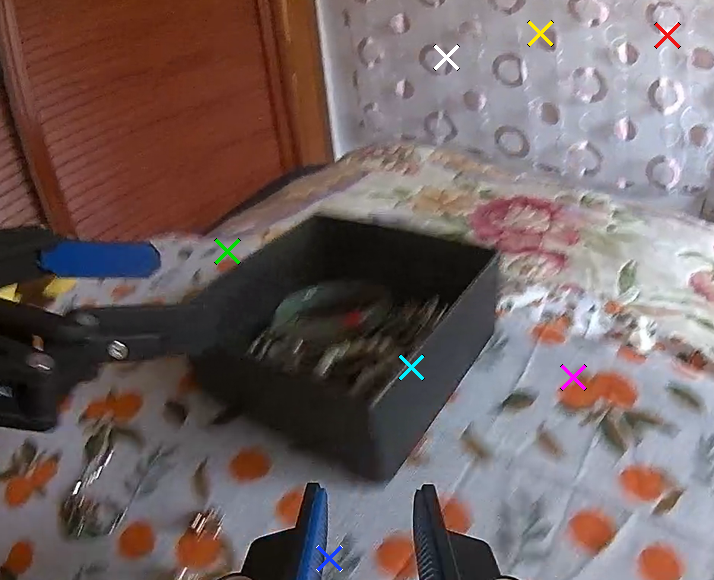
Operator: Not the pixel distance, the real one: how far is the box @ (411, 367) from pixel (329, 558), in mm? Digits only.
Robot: 83
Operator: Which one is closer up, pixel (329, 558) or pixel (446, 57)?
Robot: pixel (329, 558)
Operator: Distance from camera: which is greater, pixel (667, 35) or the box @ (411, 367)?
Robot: pixel (667, 35)
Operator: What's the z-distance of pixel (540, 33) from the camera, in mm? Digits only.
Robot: 1574
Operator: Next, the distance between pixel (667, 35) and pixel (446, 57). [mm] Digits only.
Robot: 937
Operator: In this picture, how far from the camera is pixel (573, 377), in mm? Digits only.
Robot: 229
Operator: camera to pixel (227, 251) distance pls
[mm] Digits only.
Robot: 409
